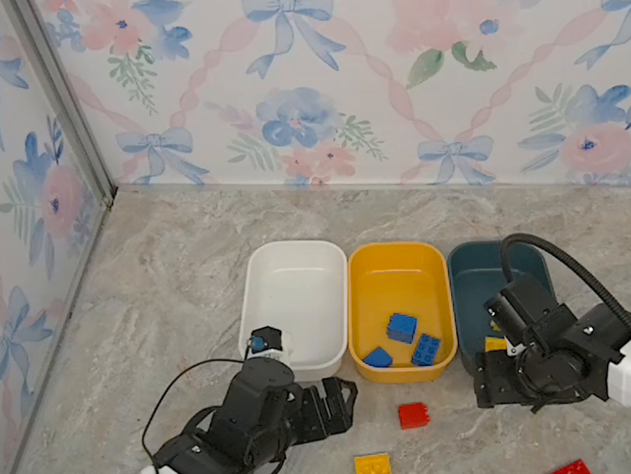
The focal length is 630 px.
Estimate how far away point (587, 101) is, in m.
1.121
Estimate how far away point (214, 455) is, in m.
0.619
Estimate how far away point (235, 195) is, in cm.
122.0
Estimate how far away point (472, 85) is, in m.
1.091
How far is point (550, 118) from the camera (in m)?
1.149
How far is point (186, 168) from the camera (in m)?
1.232
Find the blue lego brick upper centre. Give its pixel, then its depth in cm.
(427, 348), 98.6 cm
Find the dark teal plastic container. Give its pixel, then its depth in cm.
(480, 270), 109.4 cm
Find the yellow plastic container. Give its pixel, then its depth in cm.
(415, 280), 108.1 cm
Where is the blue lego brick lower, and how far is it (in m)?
(402, 328), 1.012 m
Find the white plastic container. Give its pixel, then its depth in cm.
(299, 287), 109.3 cm
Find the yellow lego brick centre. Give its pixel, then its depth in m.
(375, 469), 0.884 m
